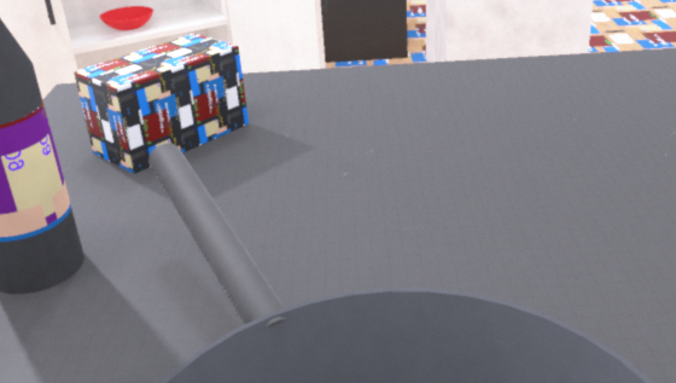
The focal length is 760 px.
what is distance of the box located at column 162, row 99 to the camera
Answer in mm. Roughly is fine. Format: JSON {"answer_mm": 627}
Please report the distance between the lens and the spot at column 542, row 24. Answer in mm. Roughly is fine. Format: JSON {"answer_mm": 1849}
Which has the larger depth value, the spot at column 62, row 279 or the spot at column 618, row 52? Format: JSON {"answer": "spot at column 618, row 52"}
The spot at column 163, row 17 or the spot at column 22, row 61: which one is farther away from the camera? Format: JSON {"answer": "spot at column 163, row 17"}
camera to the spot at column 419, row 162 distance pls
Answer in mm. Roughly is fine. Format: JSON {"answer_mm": 615}
